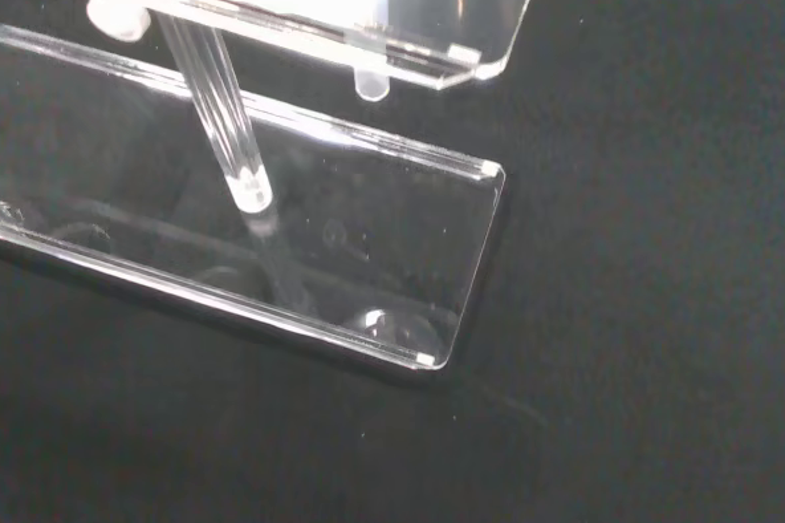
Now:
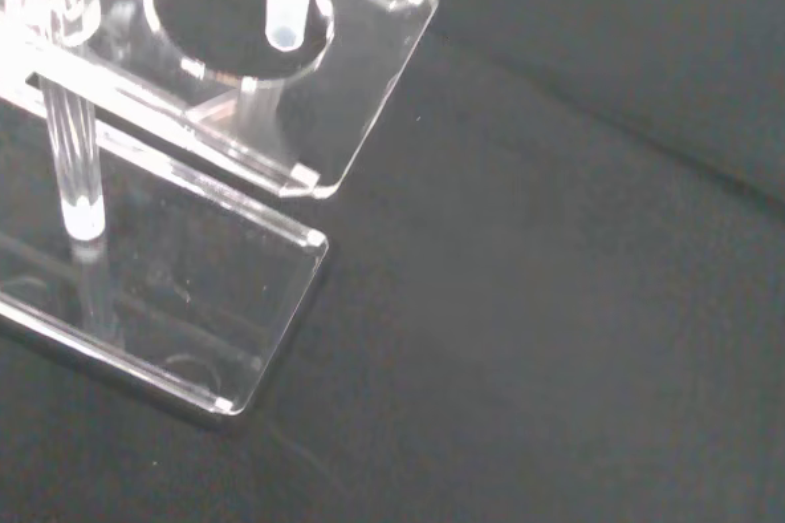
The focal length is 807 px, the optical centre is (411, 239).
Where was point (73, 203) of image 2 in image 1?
[237, 176]
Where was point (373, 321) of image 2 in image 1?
[568, 251]
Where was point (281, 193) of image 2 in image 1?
[439, 85]
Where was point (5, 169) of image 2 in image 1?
[170, 157]
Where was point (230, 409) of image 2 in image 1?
[432, 364]
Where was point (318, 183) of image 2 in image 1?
[481, 62]
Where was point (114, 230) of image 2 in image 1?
[283, 200]
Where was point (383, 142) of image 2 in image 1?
[546, 54]
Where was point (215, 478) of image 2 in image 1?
[429, 439]
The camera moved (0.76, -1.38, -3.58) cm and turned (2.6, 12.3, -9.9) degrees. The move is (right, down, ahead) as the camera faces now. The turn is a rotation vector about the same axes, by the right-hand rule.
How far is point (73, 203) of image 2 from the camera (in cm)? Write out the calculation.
In image 1: (237, 176)
Lens distortion: small
Without the rotation = (237, 176) rotated by (-2.6, -12.3, 9.9) degrees = (57, 163)
Shift in y = 163 - 203 = -40 px
Pixels from centre = 163 - 239 = -76 px
Depth = (focal length × move down - pixels from centre × move ahead) / shift = (807 × (-1.38) - (-76) × (-3.58)) / (-40) = (-1113.66 - 272.08) / (-40) = -1385.74 / (-40) = 34.6 cm
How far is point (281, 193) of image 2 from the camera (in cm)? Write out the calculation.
In image 1: (439, 85)
Lens distortion: small
Without the rotation = (439, 85) rotated by (-2.6, -12.3, 9.9) degrees = (289, 113)
Shift in y = 113 - 193 = -80 px
Pixels from centre = 113 - 239 = -126 px
Depth = (focal length × move down - pixels from centre × move ahead) / shift = (807 × (-1.38) - (-126) × (-3.58)) / (-80) = (-1113.66 - 451.08) / (-80) = -1564.74 / (-80) = 19.6 cm
